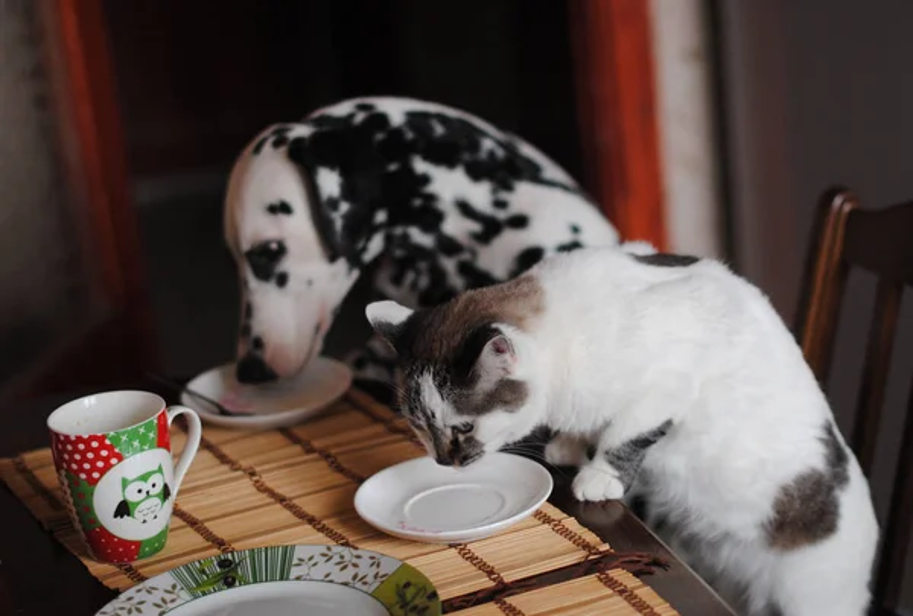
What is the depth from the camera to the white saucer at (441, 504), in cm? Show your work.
Opposite edges: (353, 501), (552, 491)
Real span across the line of sight ≈ 18.0 cm
Span in pixels = √((552 - 353)² + (501 - 491)²) = 199 px
Focal length ≈ 1100 px
Depth = focal length × real span / span in pixels = 1100 × 18.0 / 199 = 99.5 cm
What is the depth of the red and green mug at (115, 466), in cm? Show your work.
Opposite edges: (123, 390), (123, 563)
Real span across the line of sight ≈ 14.3 cm
Span in pixels = 563 - 390 = 173 px
Depth = focal length × real span / span in pixels = 1100 × 14.3 / 173 = 90.9 cm
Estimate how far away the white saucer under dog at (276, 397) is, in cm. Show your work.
Opposite edges: (179, 398), (352, 383)
Real span across the line of sight ≈ 20.2 cm
Span in pixels = √((352 - 179)² + (398 - 383)²) = 174 px
Depth = focal length × real span / span in pixels = 1100 × 20.2 / 174 = 127.7 cm
